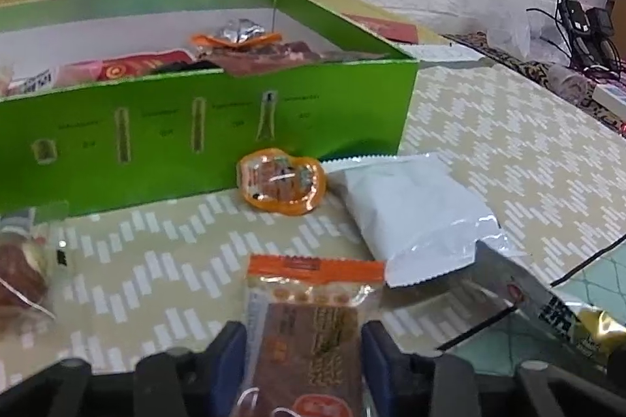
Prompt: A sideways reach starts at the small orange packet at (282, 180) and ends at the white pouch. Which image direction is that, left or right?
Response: right

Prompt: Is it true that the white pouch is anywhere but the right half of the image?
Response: no

